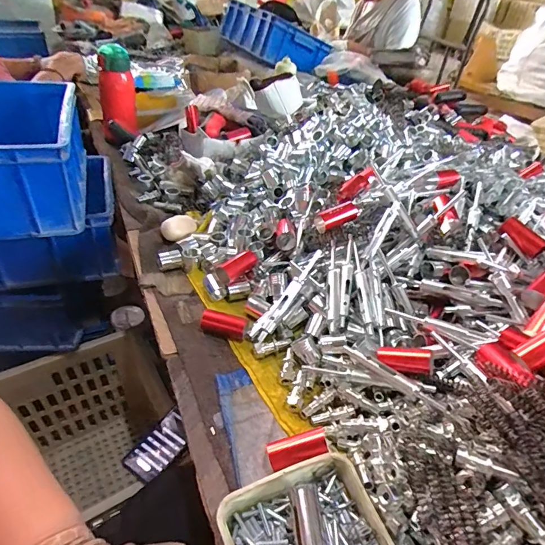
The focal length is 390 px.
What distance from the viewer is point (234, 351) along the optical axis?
0.526 metres

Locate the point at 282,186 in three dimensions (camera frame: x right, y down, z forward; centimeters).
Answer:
(1.8, -16.1, 75.2)

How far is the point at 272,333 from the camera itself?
1.769ft

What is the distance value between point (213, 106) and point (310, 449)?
0.769 meters

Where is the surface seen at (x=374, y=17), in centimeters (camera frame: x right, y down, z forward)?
(47.0, -116.8, 185.5)

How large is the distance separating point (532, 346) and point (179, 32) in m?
1.857

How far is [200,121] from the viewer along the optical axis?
0.893 metres

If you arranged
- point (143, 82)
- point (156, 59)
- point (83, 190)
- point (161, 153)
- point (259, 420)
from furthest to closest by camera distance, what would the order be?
point (156, 59)
point (143, 82)
point (161, 153)
point (83, 190)
point (259, 420)

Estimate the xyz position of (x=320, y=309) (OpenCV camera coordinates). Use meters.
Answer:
(0.068, 0.053, 0.559)

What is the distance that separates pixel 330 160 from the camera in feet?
2.655

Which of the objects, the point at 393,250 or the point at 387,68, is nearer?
the point at 393,250

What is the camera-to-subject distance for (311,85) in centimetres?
127.2

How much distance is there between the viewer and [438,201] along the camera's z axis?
61.4 centimetres

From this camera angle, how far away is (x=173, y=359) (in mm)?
514

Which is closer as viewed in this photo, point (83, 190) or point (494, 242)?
point (494, 242)

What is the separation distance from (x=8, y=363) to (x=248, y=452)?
0.680 metres

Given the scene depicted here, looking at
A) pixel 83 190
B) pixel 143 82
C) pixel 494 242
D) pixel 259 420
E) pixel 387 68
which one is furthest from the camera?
pixel 387 68

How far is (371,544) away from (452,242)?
0.427 m

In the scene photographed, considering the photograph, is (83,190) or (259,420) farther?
(83,190)

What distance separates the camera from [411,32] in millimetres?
1851

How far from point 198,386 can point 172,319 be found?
122 mm

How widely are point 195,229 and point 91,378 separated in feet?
1.584

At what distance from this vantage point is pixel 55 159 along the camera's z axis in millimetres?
574
